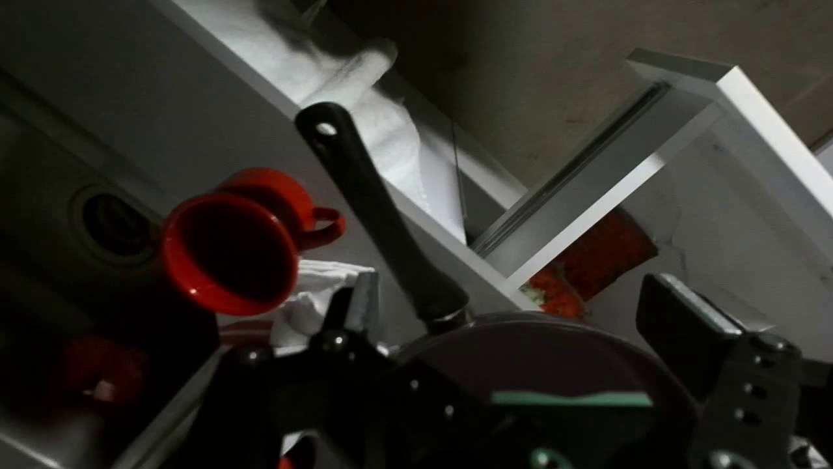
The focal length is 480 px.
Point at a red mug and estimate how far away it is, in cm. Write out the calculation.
Location: (238, 230)
Edge pixels: (191, 299), (293, 180)
Apparent size = √((293 - 191)² + (299 - 180)²) = 157 px
Real size ≈ 10.9 cm
Distance = focal length · real size / apparent size = 480 · 10.9 / 157 = 33.3 cm
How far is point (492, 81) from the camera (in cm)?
130.8
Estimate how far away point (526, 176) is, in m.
1.42
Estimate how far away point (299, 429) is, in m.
0.12
